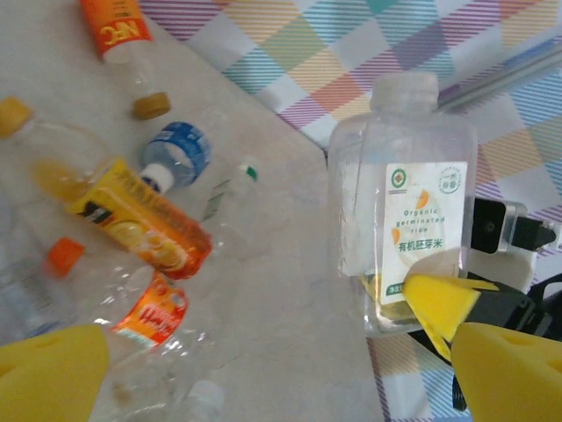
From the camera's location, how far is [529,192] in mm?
693

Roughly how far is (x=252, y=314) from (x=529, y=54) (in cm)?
75.9

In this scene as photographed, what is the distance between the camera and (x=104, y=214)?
28.0cm

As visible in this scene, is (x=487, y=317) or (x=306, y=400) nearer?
(x=487, y=317)

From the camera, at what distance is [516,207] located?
25.2 cm

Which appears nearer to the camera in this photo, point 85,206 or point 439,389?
point 85,206

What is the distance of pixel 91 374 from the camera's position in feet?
0.283

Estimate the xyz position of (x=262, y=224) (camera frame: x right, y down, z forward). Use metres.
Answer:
(-0.022, 0.020, 0.550)

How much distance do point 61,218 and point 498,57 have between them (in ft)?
2.699

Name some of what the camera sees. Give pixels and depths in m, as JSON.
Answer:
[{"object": "yellow-labelled bottle", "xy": [140, 231], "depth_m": 0.296}, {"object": "tan cap", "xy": [151, 106], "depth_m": 0.381}]

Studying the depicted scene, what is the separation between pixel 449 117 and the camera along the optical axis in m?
0.221

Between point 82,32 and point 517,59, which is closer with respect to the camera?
point 82,32

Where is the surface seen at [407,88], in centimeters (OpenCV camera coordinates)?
(8.3, -7.8, 21.5)

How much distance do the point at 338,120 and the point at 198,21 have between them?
410 millimetres

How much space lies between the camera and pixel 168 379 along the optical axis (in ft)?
1.066

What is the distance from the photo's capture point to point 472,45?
2.149 feet

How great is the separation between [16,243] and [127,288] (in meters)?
0.087

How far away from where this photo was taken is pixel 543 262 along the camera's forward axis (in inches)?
25.88
